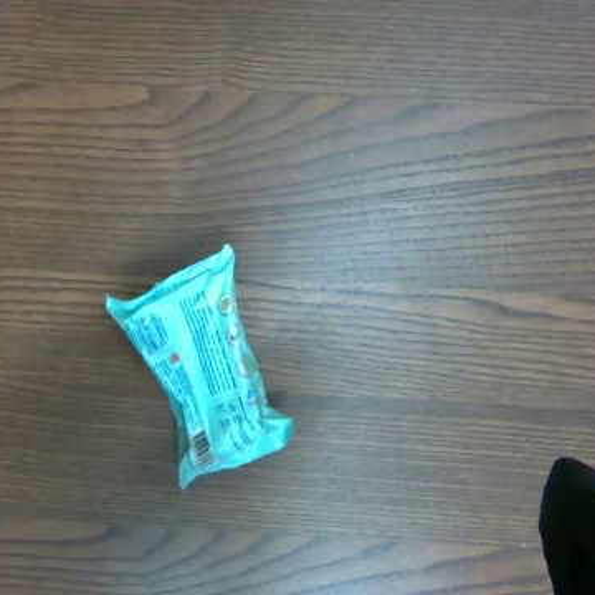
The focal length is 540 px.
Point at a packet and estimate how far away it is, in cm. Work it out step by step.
Location: (179, 323)
Endpoints: (168, 277), (246, 464)
Size in pixels = √((246 − 168)² + (464 − 277)²) = 203 px
Real size ≈ 11.9 cm
Distance from the camera = focal length × real size / size in pixels = 540 × 11.9 / 203 = 31.7 cm
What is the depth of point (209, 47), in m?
0.34
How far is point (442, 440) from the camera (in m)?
0.34
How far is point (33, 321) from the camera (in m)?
0.35
